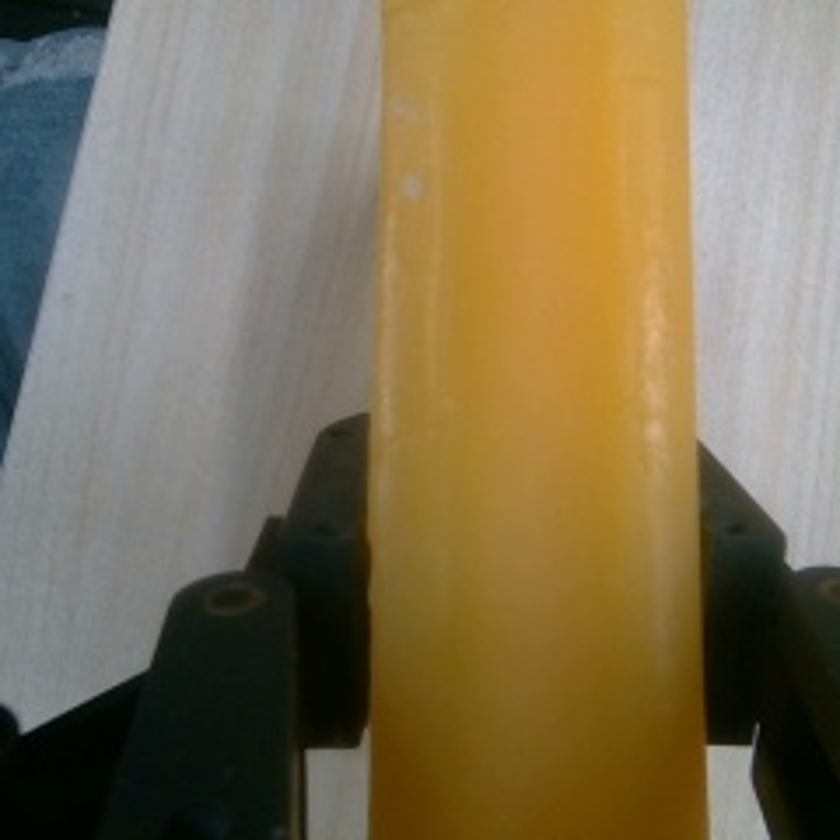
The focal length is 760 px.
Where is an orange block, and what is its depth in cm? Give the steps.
Position in the image: (533, 421)
Endpoints: (372, 420), (694, 420)
Span in the image = 694 - 372 = 322 px
True span ≈ 3.1 cm
Depth = focal length × true span / span in the image = 760 × 3.1 / 322 = 7.3 cm
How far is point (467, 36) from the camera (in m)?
0.074
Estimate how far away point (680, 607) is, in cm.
7.2
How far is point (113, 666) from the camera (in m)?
0.127
